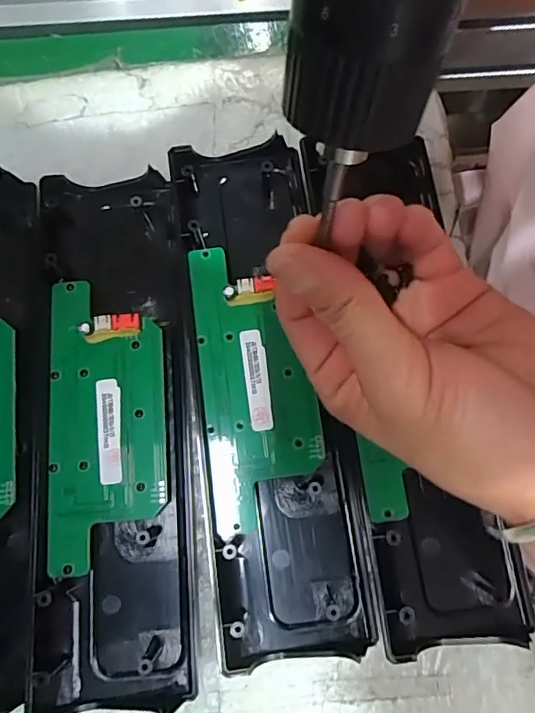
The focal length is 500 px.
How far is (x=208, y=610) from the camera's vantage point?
0.231 m

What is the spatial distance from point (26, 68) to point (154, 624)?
0.320 meters

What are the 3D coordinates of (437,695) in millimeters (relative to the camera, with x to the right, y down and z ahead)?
(75, 150, 223)

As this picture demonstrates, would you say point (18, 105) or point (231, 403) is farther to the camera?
point (18, 105)

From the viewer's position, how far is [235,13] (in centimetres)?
31.4

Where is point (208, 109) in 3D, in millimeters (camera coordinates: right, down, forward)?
(-34, -142, 290)

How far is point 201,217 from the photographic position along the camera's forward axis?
0.890 feet

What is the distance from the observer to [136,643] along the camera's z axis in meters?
0.225

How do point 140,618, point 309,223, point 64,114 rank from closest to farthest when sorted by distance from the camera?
point 309,223 → point 140,618 → point 64,114

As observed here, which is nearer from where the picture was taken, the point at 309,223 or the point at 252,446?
the point at 309,223

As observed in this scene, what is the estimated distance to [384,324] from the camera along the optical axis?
147 mm

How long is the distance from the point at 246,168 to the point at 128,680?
25.5 centimetres

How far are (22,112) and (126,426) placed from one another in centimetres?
19.4

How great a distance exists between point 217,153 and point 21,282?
12.8 cm

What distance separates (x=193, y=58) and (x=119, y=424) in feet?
0.723

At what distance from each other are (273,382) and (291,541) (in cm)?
7.5

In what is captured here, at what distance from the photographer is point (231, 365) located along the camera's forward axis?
9.71 inches

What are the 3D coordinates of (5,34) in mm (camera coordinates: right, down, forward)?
(-163, -200, 313)

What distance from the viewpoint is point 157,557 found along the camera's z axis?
23.5cm

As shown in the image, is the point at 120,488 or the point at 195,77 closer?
the point at 120,488

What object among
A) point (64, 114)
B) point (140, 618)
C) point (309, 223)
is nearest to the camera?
point (309, 223)

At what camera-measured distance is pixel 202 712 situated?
0.223 meters

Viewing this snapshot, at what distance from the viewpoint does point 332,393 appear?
18.2 cm
